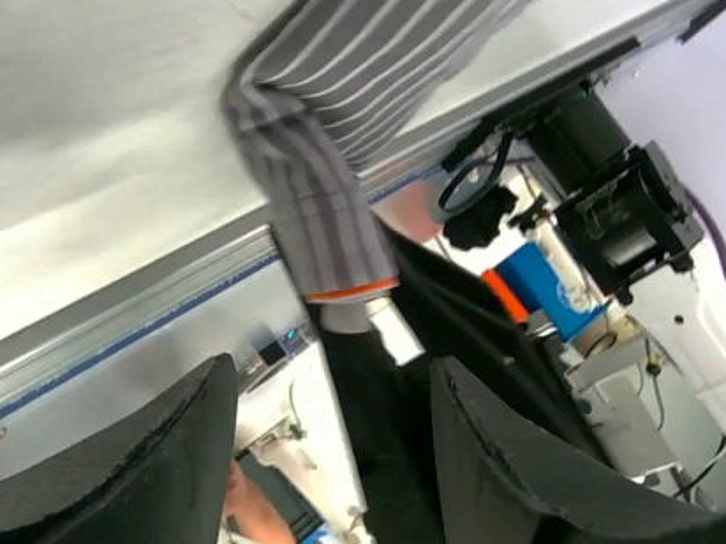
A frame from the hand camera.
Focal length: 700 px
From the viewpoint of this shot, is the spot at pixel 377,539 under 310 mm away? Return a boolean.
true
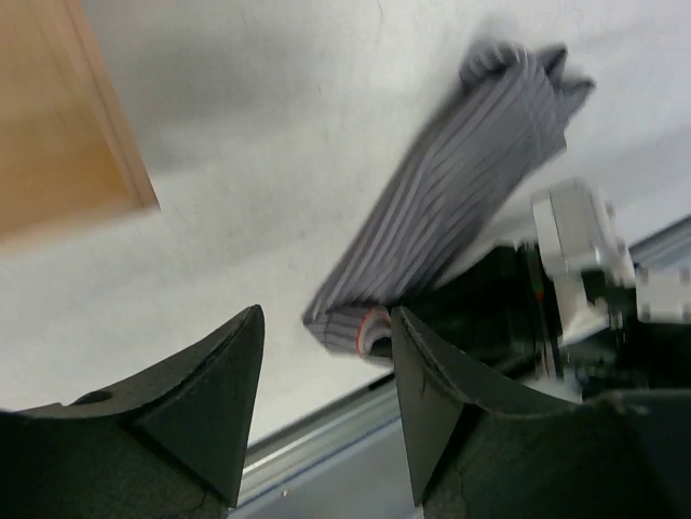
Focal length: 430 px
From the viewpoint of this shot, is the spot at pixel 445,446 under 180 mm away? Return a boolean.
true
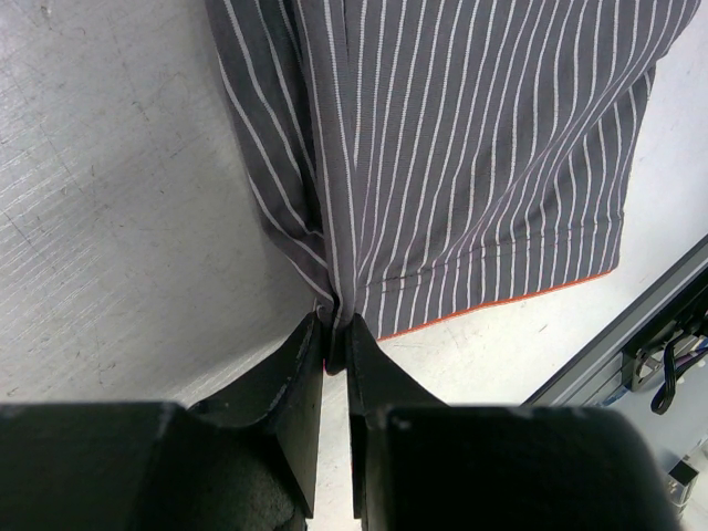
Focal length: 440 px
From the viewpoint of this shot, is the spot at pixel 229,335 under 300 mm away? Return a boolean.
true
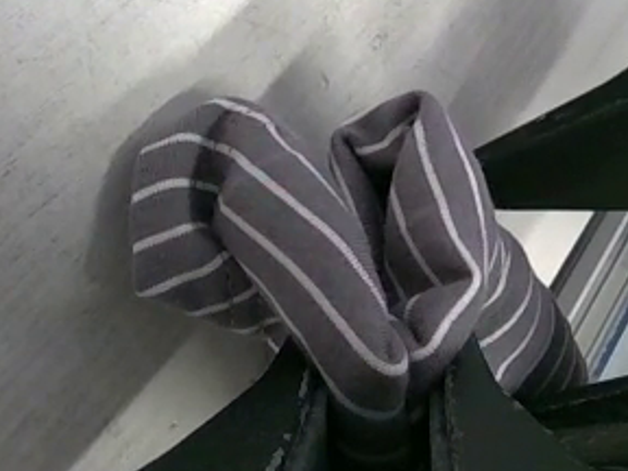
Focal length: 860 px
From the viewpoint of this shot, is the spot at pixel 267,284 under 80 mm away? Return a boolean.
false
